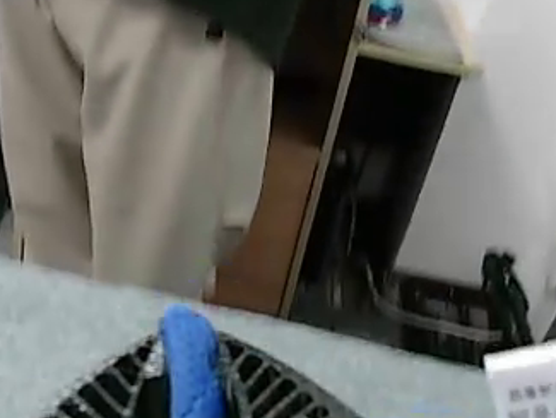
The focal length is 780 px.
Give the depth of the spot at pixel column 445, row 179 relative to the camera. 1.57 m
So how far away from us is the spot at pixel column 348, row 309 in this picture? 1.63 m
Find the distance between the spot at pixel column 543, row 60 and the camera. 1.43 m
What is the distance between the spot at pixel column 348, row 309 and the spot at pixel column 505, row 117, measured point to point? 0.49 m
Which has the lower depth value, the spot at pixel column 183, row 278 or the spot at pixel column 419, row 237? the spot at pixel column 183, row 278
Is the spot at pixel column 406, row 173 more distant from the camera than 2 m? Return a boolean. false
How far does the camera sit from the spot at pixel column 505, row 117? 1.51 m
